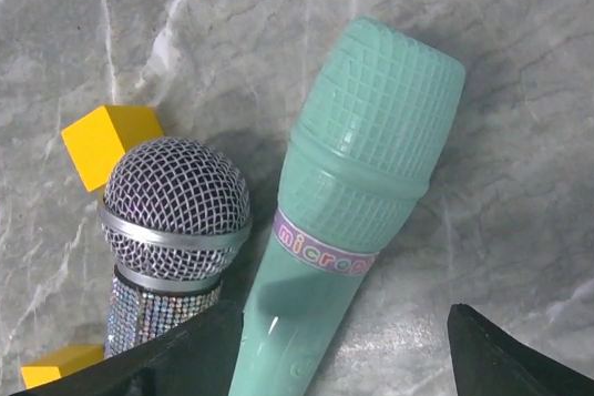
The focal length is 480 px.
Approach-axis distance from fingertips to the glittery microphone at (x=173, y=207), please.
0.024 meters from the fingertips.
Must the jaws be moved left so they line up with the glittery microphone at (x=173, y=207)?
yep
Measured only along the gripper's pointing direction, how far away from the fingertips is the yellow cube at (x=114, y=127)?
I'd say 0.063 meters.
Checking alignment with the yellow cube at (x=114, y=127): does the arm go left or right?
Left for the yellow cube at (x=114, y=127).
